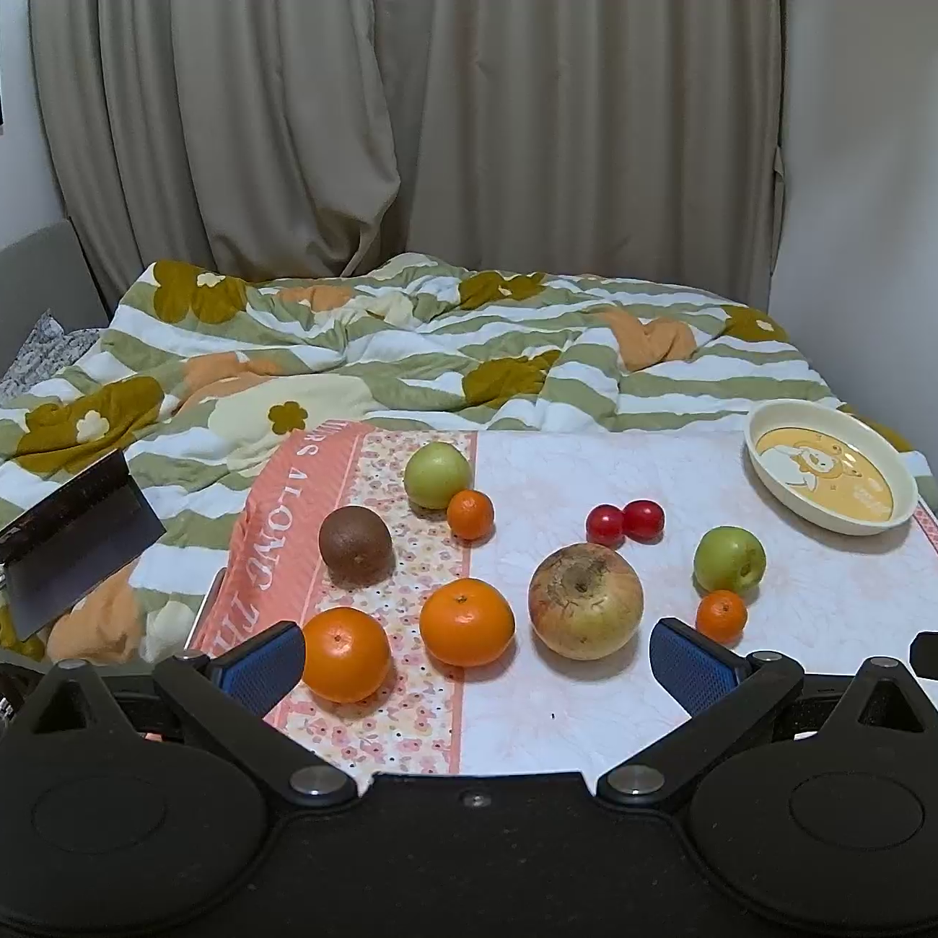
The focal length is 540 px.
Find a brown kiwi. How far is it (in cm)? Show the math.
Pixel: (355, 543)
Edge pixels: (343, 506), (369, 586)
Size in pixels = sqrt((369 - 343)^2 + (586 - 506)^2) = 84 px
Physical size: about 6.1 cm
Depth = focal length * physical size / size in pixels = 540 * 6.1 / 84 = 39.2 cm
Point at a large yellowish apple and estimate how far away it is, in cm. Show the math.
Pixel: (584, 600)
Edge pixels: (586, 542), (586, 661)
Size in pixels = 661 - 542 = 119 px
Physical size: about 7.2 cm
Depth = focal length * physical size / size in pixels = 540 * 7.2 / 119 = 32.7 cm
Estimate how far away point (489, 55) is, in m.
1.055
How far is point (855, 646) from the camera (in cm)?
32.1
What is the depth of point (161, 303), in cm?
99.3
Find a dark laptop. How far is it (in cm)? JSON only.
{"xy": [70, 524], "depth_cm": 69.7}
